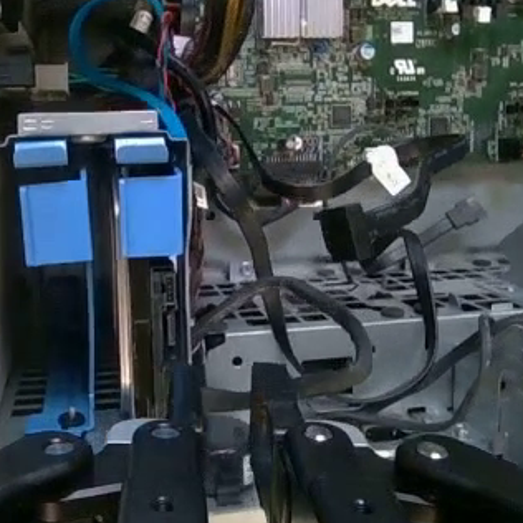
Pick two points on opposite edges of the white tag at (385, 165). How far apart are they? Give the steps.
Real size: about 1.9 cm
Edges: (375, 148), (400, 191)
Size in pixels = sqrt((400 - 375)^2 + (191 - 148)^2) = 50 px
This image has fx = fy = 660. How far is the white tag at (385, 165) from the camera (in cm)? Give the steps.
Depth = focal length * real size / size in pixels = 660 * 1.9 / 50 = 25.1 cm
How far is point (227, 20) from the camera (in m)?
0.270
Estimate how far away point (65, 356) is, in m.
0.301
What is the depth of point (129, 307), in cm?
22.1
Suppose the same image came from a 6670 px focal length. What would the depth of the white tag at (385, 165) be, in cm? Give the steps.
Depth = focal length * real size / size in pixels = 6670 * 1.9 / 50 = 253.5 cm
